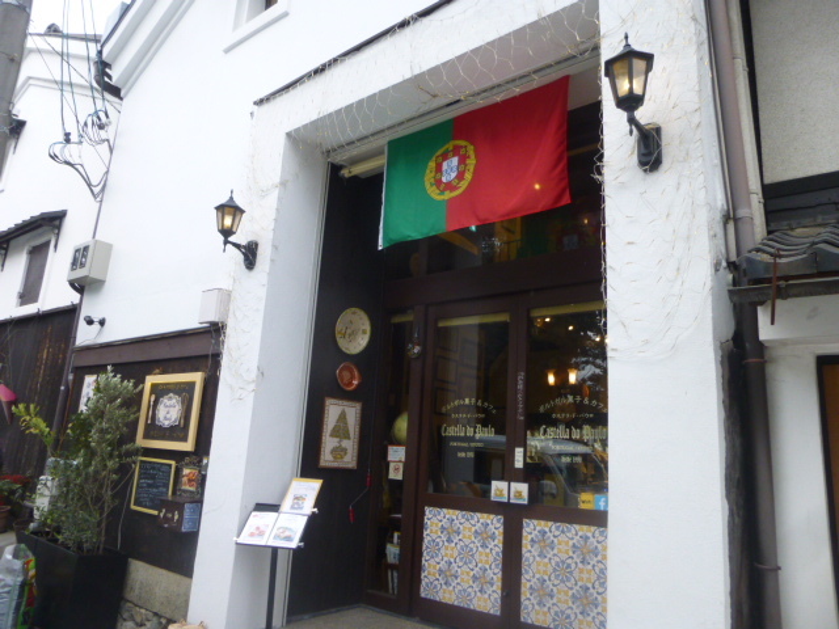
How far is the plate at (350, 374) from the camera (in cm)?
504.7
